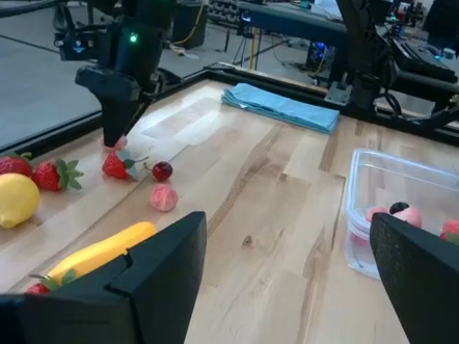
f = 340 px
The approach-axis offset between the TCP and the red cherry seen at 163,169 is 28.7 centimeters.
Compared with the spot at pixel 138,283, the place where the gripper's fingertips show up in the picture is higher.
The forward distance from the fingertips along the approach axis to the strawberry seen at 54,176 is 23.4 centimeters.
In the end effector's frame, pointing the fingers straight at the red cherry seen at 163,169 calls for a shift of 12.8 centimeters to the left and 8.7 centimeters down.
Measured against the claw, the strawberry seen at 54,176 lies left.
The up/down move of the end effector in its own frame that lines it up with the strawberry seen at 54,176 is 7.5 centimeters down.
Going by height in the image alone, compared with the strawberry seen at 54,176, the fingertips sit lower.
